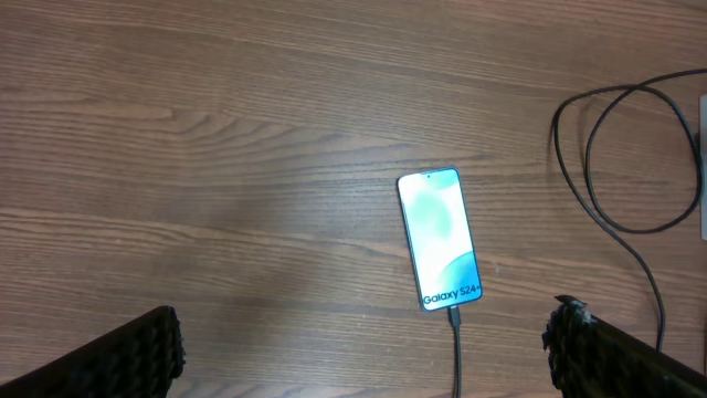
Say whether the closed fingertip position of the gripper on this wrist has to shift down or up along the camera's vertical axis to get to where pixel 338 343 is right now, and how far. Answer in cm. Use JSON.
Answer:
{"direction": "down", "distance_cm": 12.6}

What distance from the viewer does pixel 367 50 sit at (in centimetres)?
42.5

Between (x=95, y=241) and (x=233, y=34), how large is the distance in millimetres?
265

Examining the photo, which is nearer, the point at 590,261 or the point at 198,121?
the point at 198,121

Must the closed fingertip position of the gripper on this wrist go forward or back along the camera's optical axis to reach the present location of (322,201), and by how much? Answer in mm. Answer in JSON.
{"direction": "forward", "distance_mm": 310}

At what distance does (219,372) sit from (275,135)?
261 millimetres

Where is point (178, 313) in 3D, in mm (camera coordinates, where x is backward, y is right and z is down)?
(-374, -184, 119)

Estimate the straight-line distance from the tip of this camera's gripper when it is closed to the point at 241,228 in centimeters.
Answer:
31.8

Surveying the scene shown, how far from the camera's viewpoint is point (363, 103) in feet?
1.379

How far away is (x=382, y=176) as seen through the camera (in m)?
0.418

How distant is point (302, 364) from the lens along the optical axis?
0.392 meters

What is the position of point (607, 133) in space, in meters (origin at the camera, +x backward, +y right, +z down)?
(-0.471, 0.334, -0.088)

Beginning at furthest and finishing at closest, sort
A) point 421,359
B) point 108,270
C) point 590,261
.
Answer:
point 590,261 > point 421,359 > point 108,270

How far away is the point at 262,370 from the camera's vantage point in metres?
0.385

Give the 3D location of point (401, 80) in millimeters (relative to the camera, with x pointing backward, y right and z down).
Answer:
(-430, 56, -143)

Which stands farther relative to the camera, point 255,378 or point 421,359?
point 421,359

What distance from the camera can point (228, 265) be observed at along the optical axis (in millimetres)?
385

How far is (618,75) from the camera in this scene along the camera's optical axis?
1.570ft

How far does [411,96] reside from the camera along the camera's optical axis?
43.0 centimetres

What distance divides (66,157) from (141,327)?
0.390 metres

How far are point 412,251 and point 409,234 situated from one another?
0.063 feet

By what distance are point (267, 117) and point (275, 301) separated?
0.203 meters

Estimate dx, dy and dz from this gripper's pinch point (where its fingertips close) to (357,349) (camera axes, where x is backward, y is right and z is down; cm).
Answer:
(-30.7, 0.4, 13.5)

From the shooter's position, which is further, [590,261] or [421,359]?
[590,261]

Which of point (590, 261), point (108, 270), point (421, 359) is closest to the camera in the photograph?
point (108, 270)

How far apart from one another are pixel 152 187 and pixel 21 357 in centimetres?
20.4

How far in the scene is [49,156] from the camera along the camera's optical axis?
0.364 metres
